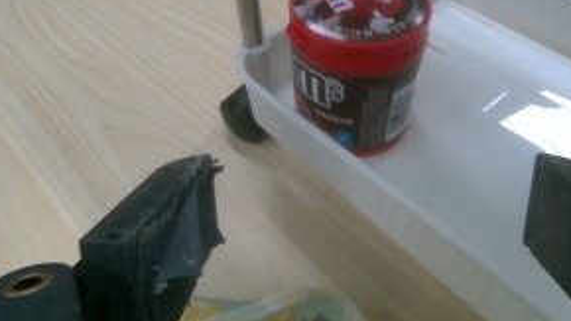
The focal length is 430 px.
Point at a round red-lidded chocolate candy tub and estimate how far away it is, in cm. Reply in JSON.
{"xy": [359, 62], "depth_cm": 18.1}
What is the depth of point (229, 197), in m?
0.261
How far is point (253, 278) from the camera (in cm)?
22.8
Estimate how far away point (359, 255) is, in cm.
23.7
